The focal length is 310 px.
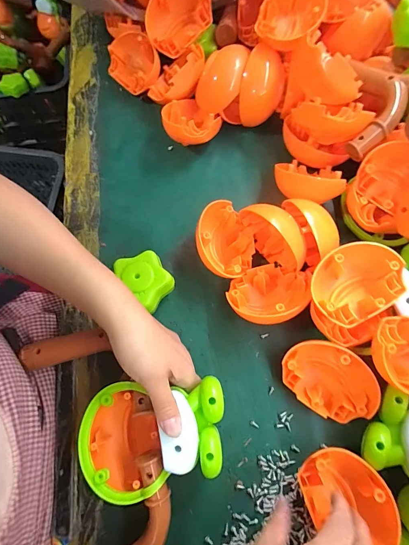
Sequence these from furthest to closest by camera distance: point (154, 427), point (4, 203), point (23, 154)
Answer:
point (23, 154) > point (154, 427) > point (4, 203)

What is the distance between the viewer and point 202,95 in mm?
420

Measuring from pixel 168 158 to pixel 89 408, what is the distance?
12.84 inches

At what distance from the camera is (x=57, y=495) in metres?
0.307

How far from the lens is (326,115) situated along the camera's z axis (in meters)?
0.329

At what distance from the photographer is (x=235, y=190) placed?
409 millimetres

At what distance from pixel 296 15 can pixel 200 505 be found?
0.573 metres

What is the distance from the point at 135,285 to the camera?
0.332 meters

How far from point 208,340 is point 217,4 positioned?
1.596 ft

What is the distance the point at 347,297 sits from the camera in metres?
0.326

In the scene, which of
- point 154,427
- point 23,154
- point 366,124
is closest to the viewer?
point 154,427

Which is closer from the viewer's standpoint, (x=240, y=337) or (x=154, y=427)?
(x=154, y=427)

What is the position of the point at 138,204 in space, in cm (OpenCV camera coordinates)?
(-8.7, -8.9, 41.0)

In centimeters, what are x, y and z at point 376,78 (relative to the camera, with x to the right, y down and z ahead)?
(19.3, -21.7, 34.6)

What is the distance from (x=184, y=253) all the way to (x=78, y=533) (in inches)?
11.97

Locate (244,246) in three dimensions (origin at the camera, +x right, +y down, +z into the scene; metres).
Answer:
(0.047, -0.031, 0.370)

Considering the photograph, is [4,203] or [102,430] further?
[102,430]

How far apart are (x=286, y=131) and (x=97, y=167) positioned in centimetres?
25.6

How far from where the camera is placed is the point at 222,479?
1.017 ft

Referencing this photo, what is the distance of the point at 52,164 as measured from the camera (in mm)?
800

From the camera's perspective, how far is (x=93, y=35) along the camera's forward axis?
19.32 inches

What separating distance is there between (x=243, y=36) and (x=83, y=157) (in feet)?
0.933

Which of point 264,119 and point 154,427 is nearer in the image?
point 154,427
